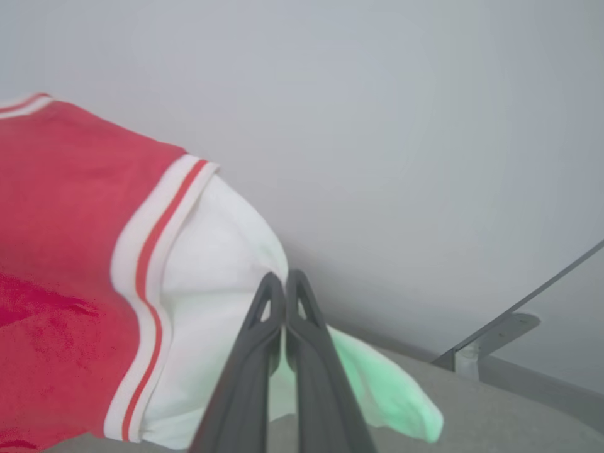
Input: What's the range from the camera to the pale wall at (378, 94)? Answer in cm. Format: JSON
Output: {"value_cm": 25.5}
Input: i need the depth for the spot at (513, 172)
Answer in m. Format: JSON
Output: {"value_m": 0.280}
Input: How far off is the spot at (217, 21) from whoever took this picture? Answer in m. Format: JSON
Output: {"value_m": 0.231}
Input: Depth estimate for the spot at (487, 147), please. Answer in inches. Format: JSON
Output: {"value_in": 10.7}
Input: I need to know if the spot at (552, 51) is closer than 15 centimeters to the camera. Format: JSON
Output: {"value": false}
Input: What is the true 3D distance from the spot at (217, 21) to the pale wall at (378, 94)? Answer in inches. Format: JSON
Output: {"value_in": 5.4}
